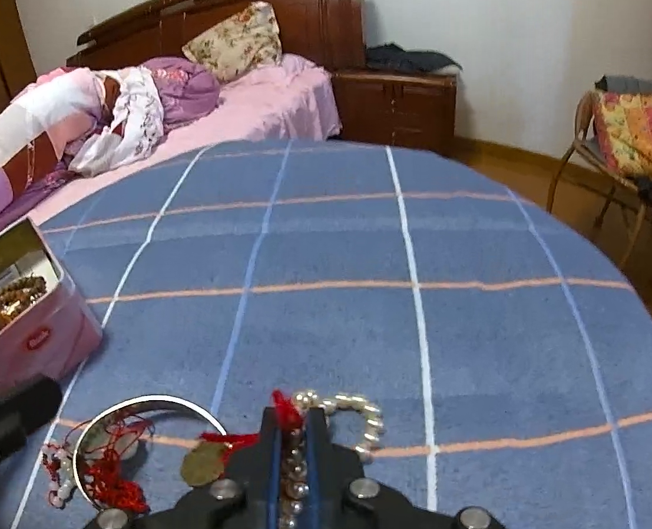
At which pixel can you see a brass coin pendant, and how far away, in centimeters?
(201, 464), 11.7 centimeters

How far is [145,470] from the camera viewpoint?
0.389ft

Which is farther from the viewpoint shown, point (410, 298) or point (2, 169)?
point (2, 169)

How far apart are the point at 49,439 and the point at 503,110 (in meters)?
2.08

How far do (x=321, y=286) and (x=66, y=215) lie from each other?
0.938 feet

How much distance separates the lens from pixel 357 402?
0.14 m

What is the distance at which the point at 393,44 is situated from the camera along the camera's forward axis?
5.145 ft

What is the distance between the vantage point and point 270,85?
130.7cm

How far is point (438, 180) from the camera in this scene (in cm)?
27.0

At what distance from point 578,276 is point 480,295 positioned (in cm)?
7.4

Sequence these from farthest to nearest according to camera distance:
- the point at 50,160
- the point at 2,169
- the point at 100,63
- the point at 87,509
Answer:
the point at 100,63, the point at 50,160, the point at 2,169, the point at 87,509

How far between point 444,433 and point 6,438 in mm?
157

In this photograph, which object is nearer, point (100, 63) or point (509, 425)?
point (509, 425)

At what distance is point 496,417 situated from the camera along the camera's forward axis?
12.8 cm

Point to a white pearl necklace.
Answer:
(367, 416)

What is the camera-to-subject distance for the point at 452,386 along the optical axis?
143 millimetres

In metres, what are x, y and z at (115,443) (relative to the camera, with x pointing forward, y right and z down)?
(0.118, -0.088, 0.072)

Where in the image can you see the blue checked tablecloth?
(329,243)

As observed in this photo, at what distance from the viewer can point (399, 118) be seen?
1.47m

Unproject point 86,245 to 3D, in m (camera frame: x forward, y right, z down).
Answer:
(0.252, -0.195, -0.024)
